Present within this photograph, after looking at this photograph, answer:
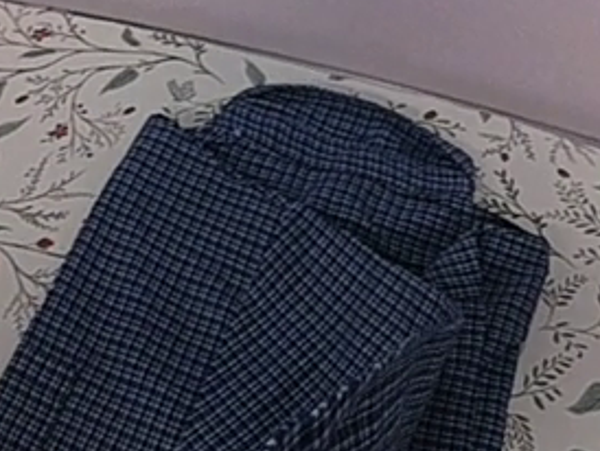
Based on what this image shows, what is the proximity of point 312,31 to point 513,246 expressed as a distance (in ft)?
0.735

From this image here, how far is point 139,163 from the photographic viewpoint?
461 mm

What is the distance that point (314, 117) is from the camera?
0.498m

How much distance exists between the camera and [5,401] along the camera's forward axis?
1.248 ft

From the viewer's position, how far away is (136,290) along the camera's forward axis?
42.6 centimetres

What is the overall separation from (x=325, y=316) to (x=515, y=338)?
111 mm

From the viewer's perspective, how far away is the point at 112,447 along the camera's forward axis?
1.233 feet

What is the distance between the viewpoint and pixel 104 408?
15.23 inches

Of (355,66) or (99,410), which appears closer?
(99,410)

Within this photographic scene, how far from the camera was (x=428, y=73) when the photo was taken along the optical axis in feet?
1.774

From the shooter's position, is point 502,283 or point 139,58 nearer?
point 502,283

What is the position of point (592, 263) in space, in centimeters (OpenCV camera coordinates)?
(19.2, 2.4, 46.5)

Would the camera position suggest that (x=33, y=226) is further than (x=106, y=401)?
Yes

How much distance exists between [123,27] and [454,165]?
283 millimetres

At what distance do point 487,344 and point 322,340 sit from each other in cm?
9.2

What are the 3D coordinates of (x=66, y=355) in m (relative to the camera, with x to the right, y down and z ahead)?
(-0.131, 0.071, 0.399)

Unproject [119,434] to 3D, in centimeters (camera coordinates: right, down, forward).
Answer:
(-9.7, 11.0, 37.9)

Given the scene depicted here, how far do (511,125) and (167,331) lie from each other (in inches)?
11.25

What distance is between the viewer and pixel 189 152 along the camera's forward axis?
46.6 cm

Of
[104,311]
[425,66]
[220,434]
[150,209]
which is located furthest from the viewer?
[425,66]

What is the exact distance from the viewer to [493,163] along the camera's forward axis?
1.661 ft

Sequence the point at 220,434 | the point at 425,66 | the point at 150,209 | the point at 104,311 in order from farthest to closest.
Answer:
the point at 425,66
the point at 150,209
the point at 104,311
the point at 220,434

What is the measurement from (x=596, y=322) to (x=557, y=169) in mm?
119
